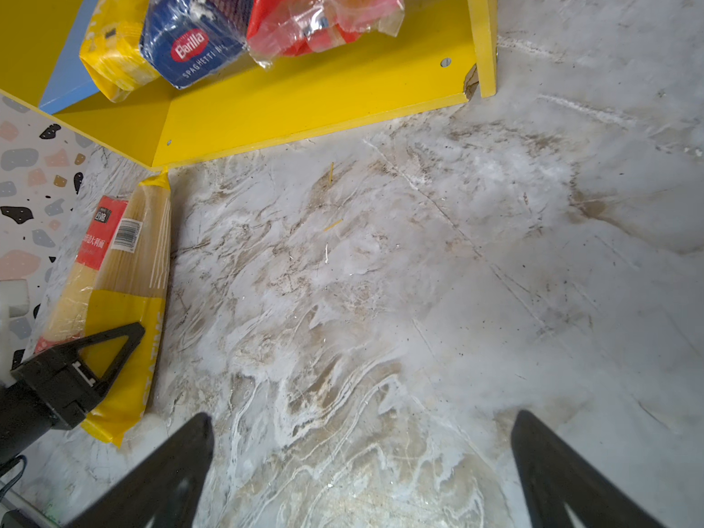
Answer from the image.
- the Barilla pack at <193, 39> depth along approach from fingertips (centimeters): 15
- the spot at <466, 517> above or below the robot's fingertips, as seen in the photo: below
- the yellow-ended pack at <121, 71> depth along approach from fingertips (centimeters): 19
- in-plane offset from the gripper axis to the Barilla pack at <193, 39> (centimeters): 10 to the left and 11 up
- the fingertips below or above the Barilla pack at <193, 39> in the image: below
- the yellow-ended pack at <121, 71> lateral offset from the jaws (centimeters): 17 to the left
